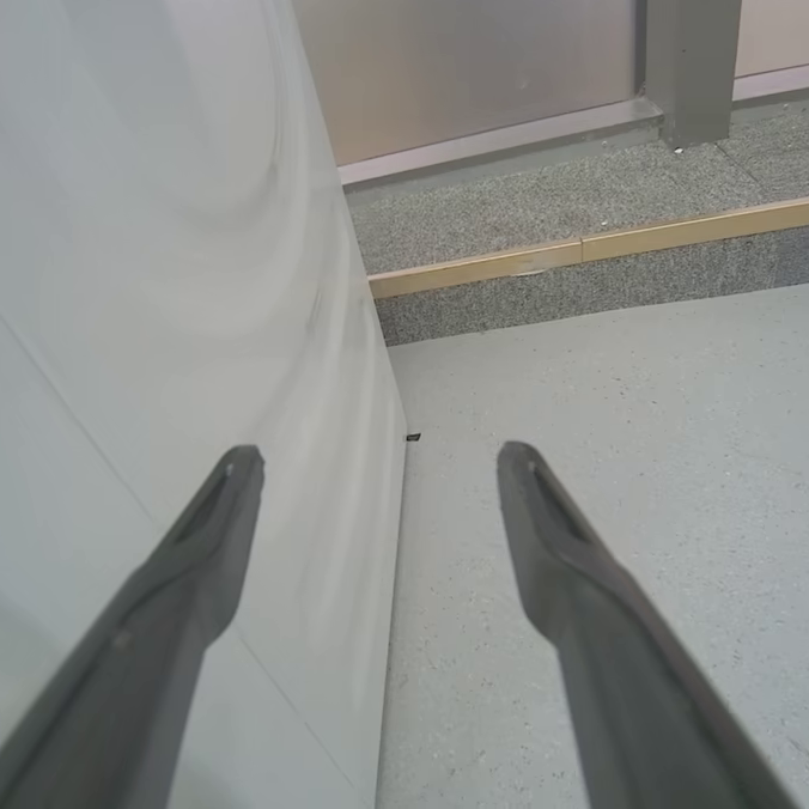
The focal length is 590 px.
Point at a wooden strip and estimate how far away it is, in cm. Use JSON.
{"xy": [524, 260], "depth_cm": 78.5}
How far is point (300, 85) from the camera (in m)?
0.446
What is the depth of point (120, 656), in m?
0.066
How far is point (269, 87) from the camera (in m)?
0.375
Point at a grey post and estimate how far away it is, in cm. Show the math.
Pixel: (705, 29)
Opposite edges: (645, 45), (736, 48)
Span in the image = sqrt((736 - 645)^2 + (48 - 45)^2) = 91 px
True span: about 13.0 cm
Distance = focal length * true span / span in the image = 590 * 13.0 / 91 = 84.3 cm
